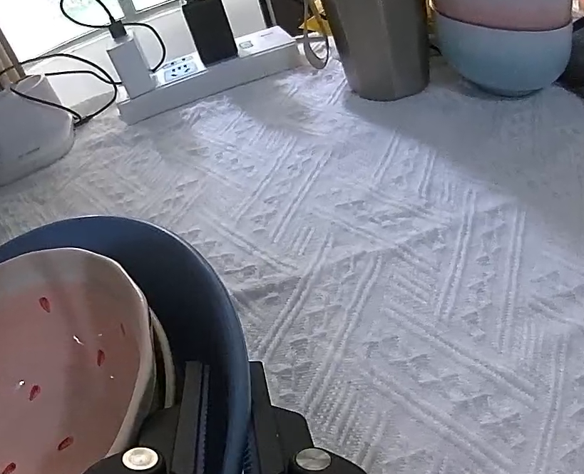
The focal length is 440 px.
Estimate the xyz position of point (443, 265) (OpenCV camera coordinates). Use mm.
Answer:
(79, 14, 217)

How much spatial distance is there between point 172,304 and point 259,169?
182 mm

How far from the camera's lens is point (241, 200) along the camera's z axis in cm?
28.4

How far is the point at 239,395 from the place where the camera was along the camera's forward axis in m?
0.096

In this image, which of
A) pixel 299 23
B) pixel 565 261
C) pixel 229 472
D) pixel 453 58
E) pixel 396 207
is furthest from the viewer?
pixel 299 23

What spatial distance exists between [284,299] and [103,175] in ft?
0.708

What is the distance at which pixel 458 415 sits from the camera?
16.1 centimetres

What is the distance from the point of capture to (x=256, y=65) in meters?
0.405

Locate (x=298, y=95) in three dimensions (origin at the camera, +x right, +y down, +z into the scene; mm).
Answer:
(8, -123, 370)

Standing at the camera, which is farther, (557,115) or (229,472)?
(557,115)

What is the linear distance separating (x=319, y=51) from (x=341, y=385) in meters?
0.361

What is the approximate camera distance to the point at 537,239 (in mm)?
214

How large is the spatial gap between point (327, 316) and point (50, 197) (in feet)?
0.891

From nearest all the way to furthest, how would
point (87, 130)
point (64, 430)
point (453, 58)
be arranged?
point (64, 430)
point (453, 58)
point (87, 130)

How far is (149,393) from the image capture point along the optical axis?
4.13 inches

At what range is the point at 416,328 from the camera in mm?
195

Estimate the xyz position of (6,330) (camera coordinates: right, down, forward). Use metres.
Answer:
(-0.114, 0.037, 0.146)

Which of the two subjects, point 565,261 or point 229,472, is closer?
point 229,472

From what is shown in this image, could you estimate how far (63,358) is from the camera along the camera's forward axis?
148mm

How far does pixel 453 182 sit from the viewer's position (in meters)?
0.258

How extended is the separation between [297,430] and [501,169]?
0.758 ft

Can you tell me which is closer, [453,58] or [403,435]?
[403,435]

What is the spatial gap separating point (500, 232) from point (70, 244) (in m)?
0.213
